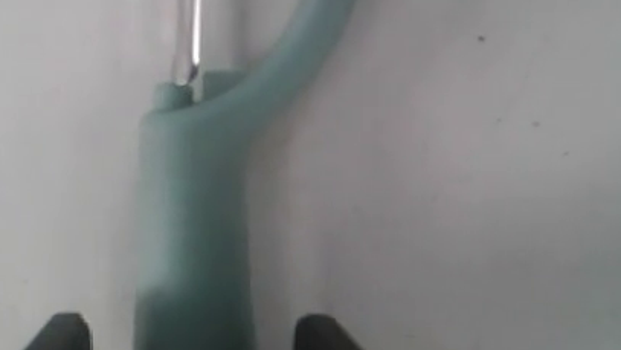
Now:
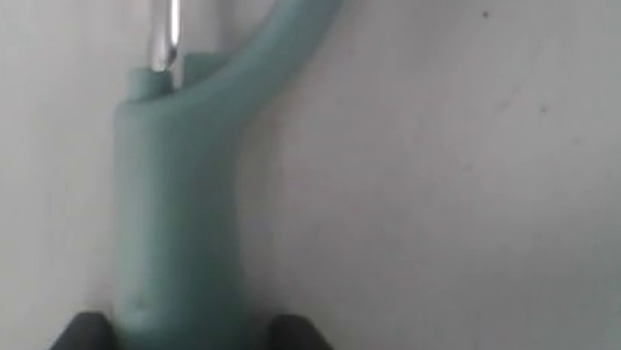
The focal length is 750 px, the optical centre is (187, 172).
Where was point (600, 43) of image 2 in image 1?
[584, 63]
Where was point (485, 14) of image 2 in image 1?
[478, 37]
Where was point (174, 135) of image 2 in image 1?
[196, 142]
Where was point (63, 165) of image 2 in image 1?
[97, 171]
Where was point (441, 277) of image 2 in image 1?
[441, 277]
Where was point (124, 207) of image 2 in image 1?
[151, 206]
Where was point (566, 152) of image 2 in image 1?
[555, 162]
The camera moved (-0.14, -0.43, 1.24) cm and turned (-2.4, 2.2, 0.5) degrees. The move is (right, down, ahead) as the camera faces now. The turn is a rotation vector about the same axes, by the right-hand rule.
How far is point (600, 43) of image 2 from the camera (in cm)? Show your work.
In image 1: (584, 63)
Lens distortion: small
Without the rotation = (584, 63) rotated by (2.4, -2.2, -0.5) degrees = (549, 30)
Disparity in x = 549 - 600 = -51 px
Pixels from centre = 549 - 187 = 362 px
Depth = (focal length · move right - pixels from centre · move ahead) / disparity = (750 · (-0.14) - 362 · 1.24) / (-51) = (-105 - 448.88) / (-51) = -553.88 / (-51) = 10.9 cm
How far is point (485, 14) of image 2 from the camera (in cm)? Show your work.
In image 1: (478, 37)
Lens distortion: small
Without the rotation = (478, 37) rotated by (2.4, -2.2, -0.5) degrees = (446, 4)
Disparity in x = 446 - 485 = -39 px
Pixels from centre = 446 - 187 = 259 px
Depth = (focal length · move right - pixels from centre · move ahead) / disparity = (750 · (-0.14) - 259 · 1.24) / (-39) = (-105 - 321.16) / (-39) = -426.16 / (-39) = 10.9 cm
